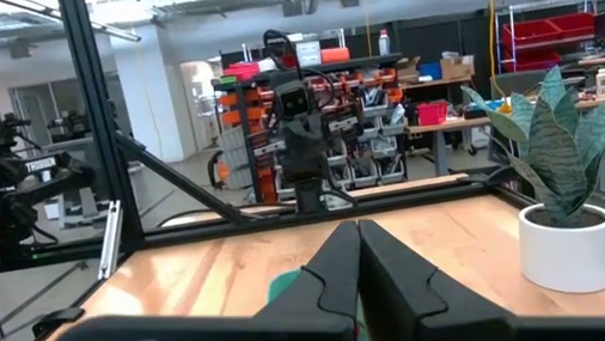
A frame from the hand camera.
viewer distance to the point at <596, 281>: 15.8in
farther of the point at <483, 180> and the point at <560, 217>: The point at <483, 180>
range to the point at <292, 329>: 1.4in
